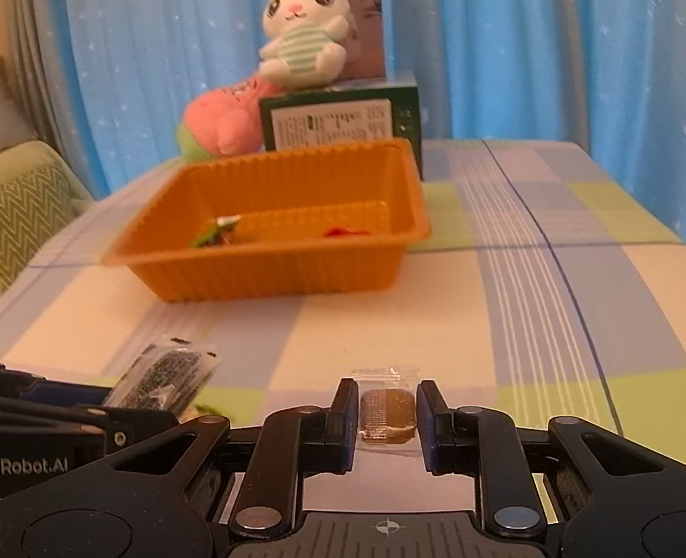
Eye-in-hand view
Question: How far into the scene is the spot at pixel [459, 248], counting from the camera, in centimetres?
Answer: 40.1 centimetres, roughly.

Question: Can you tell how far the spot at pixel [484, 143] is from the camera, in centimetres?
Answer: Close to 69.8 centimetres.

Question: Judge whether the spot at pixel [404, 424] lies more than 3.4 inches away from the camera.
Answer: yes

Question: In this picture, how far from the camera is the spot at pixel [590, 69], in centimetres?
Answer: 62.0 centimetres, roughly.

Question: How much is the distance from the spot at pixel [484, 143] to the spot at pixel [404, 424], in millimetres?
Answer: 674 millimetres or so.

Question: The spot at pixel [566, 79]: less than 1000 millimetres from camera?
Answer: yes

